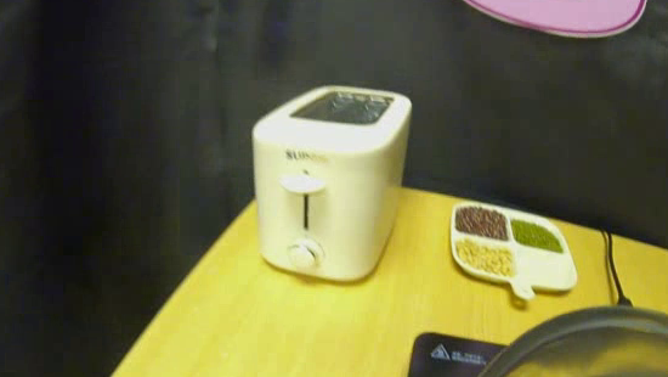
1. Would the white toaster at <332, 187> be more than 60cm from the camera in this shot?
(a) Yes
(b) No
b
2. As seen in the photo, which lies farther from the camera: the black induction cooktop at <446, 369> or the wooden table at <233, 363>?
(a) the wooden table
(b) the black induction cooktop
a
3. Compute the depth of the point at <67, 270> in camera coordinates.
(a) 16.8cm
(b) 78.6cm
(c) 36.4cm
c
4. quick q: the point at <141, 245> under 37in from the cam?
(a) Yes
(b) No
a
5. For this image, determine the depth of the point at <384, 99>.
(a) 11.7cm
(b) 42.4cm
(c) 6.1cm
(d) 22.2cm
b
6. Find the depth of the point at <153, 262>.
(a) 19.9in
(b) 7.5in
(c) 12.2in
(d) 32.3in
a
